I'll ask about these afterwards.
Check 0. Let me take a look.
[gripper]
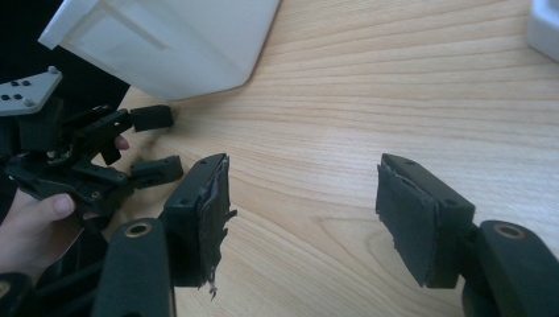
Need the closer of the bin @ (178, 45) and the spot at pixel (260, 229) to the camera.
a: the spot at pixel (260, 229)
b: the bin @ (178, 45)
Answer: a: the spot at pixel (260, 229)
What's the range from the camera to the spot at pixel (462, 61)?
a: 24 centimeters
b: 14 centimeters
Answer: b: 14 centimeters
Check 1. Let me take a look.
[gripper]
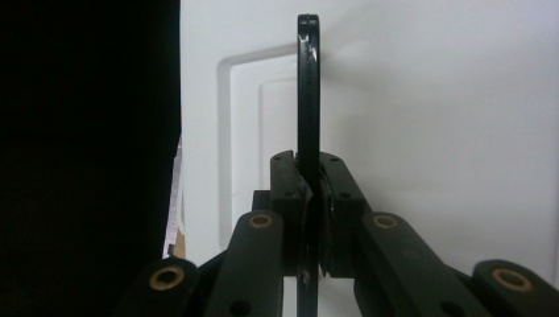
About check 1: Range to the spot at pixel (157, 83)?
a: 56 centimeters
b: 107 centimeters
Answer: b: 107 centimeters
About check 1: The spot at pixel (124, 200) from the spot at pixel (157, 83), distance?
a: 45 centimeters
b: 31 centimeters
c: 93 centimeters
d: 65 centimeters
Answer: a: 45 centimeters
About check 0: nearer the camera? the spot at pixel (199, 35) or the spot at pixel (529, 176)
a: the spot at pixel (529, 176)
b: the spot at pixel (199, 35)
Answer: a: the spot at pixel (529, 176)
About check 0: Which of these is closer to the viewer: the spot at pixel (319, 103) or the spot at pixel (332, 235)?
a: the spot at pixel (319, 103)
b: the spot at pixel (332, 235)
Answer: b: the spot at pixel (332, 235)
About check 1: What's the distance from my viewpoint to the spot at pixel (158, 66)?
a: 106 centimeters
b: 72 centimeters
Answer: a: 106 centimeters
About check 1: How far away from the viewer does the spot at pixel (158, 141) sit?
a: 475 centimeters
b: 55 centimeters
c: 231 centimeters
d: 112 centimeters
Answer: d: 112 centimeters
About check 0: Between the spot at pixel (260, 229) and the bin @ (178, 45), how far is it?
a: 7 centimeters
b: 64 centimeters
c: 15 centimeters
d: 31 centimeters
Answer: c: 15 centimeters
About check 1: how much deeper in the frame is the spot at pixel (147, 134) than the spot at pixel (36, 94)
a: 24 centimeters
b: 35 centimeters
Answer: a: 24 centimeters
